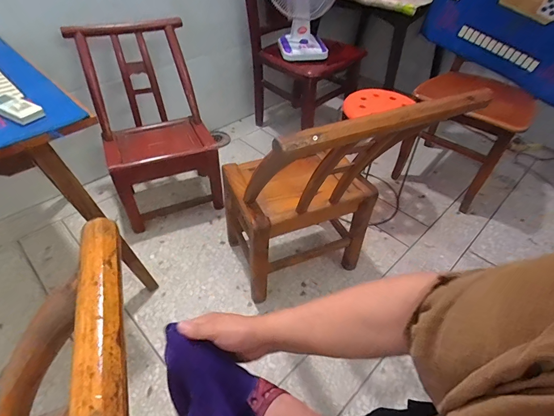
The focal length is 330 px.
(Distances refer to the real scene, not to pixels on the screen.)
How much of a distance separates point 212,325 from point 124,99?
1.09 meters

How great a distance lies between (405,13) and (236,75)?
812 millimetres

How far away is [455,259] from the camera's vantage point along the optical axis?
1206mm

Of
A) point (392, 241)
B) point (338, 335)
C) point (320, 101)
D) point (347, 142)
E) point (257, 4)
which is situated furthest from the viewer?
point (320, 101)

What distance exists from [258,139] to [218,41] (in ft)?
1.80

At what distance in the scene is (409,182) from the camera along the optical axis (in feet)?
4.85

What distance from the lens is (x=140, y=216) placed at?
4.179 feet

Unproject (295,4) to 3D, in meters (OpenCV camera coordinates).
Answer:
(0.076, -0.850, 1.377)

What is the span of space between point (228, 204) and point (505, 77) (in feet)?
3.76

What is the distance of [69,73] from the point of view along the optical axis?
1248 mm

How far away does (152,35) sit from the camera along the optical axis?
4.004 feet

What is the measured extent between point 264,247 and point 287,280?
0.28m

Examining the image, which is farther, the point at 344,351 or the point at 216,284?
the point at 216,284

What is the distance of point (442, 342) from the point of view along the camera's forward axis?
0.963 feet

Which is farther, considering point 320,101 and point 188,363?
point 320,101

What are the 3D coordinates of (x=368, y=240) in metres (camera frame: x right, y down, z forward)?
(0.352, 0.126, 1.269)

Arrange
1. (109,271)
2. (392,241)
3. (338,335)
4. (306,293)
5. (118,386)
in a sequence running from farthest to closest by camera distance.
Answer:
1. (392,241)
2. (306,293)
3. (338,335)
4. (109,271)
5. (118,386)

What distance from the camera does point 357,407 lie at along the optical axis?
871 millimetres

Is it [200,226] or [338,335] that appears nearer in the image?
[338,335]

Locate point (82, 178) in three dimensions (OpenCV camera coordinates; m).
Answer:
(-0.872, -0.131, 1.477)

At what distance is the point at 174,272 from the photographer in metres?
1.16

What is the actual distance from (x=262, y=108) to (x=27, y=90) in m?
1.21

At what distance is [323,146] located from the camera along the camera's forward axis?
50.2 cm
